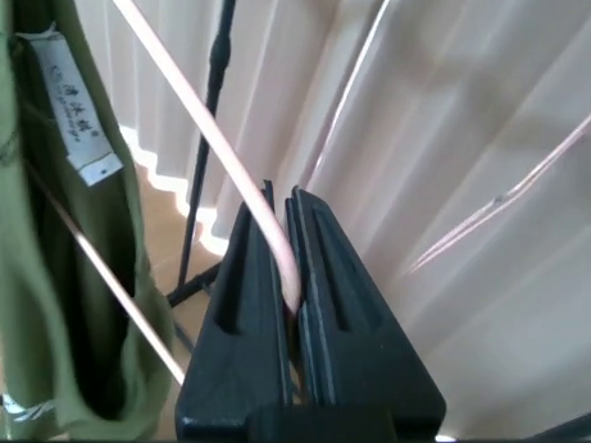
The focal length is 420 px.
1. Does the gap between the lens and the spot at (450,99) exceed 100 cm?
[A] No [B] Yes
A
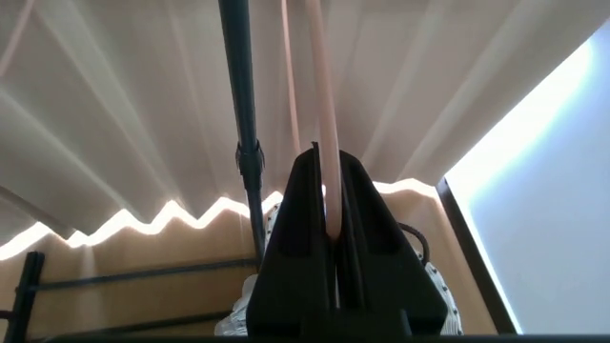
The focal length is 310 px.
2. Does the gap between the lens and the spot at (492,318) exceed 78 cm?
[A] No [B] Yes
B
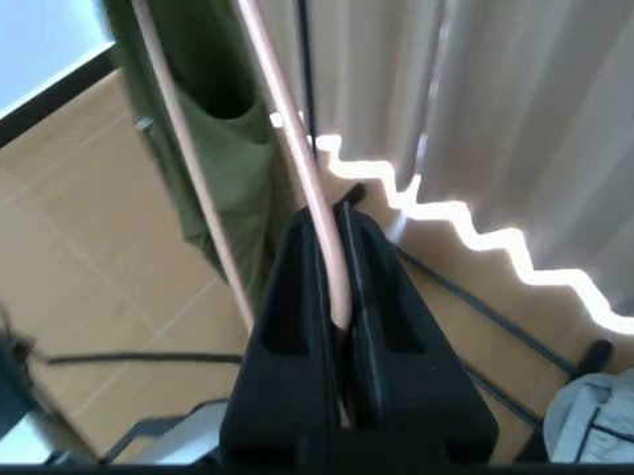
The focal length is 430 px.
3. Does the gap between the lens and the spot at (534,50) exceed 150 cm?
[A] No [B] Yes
A
